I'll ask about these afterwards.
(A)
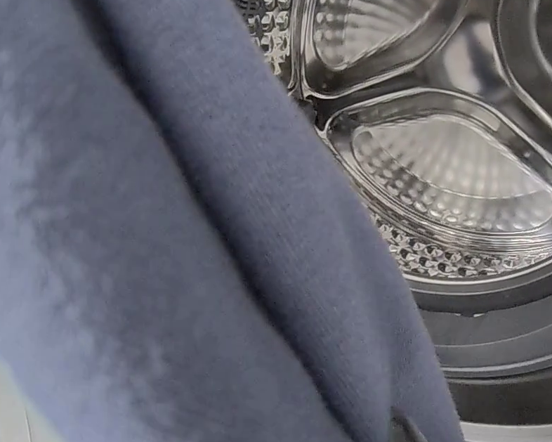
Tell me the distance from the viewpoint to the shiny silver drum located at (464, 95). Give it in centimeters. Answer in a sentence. The camera is 37.2 cm from the shiny silver drum located at (464, 95).
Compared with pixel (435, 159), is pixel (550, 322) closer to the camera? yes
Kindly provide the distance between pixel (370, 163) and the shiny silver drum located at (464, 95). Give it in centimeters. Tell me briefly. About 18.7 cm, straight-line.
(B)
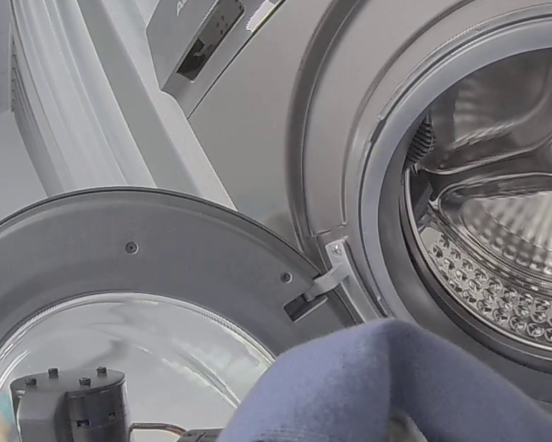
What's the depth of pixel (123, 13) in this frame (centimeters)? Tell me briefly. Around 120.2 cm.
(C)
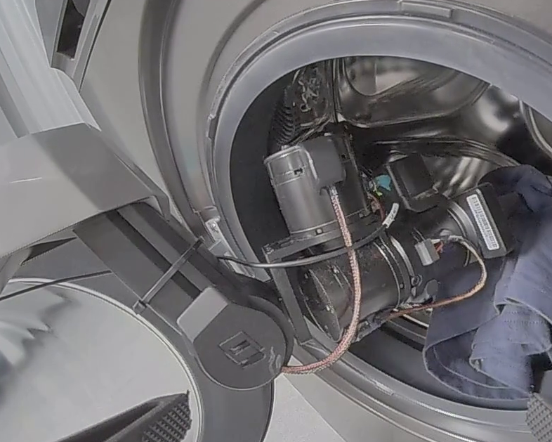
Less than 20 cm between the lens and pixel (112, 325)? no
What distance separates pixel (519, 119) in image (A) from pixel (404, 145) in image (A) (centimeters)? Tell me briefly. 16.8 cm or so.
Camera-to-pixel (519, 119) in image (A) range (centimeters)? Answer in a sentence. It's about 34.0 cm away.
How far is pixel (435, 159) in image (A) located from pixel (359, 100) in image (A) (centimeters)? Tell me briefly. Looks like 13.2 cm.
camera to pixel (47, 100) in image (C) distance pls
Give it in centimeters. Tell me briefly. Roughly 161.7 cm from the viewpoint.
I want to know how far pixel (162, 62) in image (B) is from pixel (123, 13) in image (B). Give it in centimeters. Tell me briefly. roughly 110.6 cm
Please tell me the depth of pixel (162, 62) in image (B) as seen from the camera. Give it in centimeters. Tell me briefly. About 37.3 cm from the camera.
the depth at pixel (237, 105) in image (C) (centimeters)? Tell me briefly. Around 21.0 cm.
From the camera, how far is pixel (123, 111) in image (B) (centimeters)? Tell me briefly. Somewhere near 133.8 cm.
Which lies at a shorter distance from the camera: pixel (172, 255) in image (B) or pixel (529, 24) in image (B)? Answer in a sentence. Pixel (529, 24) in image (B) is in front.
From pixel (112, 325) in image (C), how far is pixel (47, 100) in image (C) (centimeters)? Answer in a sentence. That's roughly 174.0 cm.
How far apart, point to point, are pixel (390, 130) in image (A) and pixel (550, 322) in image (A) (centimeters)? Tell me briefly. Estimated: 38.5 cm.
